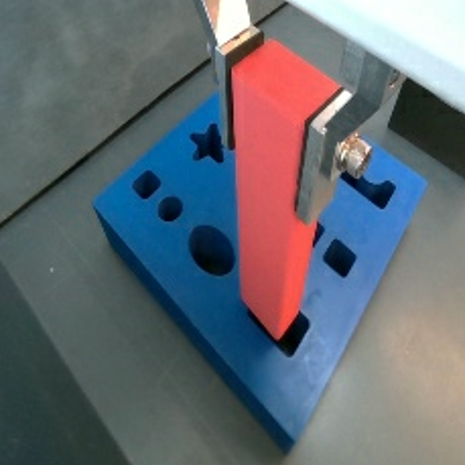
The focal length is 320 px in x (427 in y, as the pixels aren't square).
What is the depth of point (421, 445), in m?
0.251
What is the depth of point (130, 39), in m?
0.396
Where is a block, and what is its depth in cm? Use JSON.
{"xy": [275, 90], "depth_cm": 12.1}
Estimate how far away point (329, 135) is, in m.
0.111
